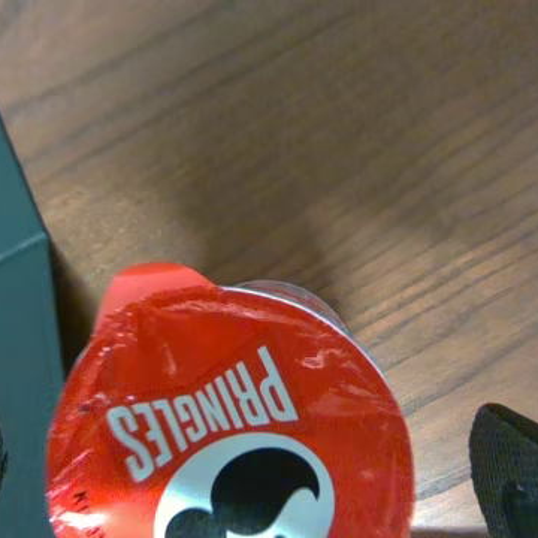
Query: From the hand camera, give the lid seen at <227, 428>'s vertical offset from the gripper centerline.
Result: Up: 0.4 cm.
